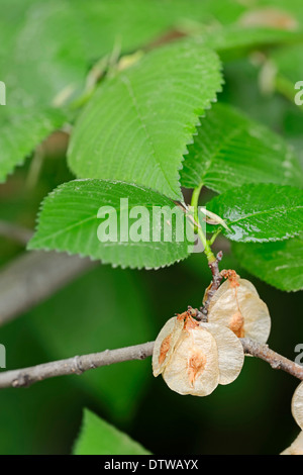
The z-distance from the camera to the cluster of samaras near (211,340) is 18.9 cm.
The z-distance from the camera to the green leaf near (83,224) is 18.8 cm.
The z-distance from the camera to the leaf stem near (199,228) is 20.0 cm.
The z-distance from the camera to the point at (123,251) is 18.6 cm.
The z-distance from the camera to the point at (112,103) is 25.4 cm.
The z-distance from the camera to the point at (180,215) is 19.9 cm.
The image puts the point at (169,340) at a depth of 19.2 cm.
